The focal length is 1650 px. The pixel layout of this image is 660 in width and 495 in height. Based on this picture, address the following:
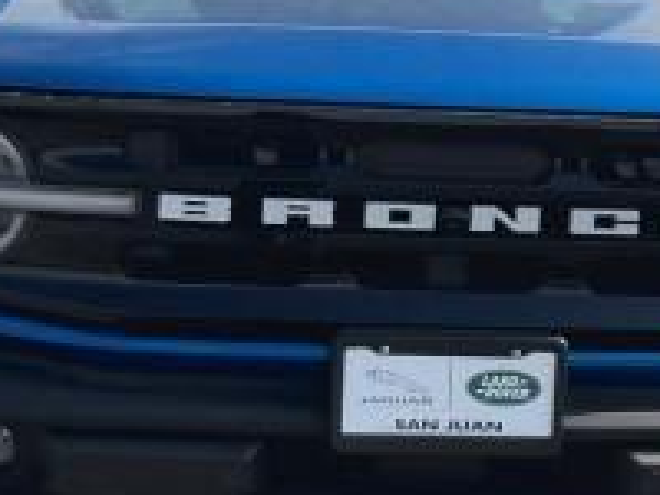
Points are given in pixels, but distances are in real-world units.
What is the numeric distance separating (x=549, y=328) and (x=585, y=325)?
0.06 metres

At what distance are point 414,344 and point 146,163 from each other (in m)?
0.48

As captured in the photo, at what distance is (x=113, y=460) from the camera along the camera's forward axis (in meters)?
2.37

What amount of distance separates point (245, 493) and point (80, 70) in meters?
0.68

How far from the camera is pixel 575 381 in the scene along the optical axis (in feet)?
8.17

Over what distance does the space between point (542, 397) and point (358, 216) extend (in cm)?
38

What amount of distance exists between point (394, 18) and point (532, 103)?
408 mm

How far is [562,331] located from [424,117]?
1.27ft

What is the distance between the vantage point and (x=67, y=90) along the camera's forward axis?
2479mm

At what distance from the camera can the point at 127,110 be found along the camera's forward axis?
244 cm

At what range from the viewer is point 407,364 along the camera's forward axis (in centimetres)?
241

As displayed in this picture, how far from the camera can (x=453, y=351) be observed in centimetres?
241

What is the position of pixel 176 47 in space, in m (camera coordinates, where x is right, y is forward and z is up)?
(-0.24, 2.56, 0.31)

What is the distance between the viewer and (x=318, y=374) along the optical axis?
8.03ft

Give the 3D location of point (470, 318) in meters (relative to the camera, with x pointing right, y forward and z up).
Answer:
(0.21, 2.46, -0.11)

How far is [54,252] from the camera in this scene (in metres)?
2.51

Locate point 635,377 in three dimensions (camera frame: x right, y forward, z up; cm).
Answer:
(47, 252, -20)

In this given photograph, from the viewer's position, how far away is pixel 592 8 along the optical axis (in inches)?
123
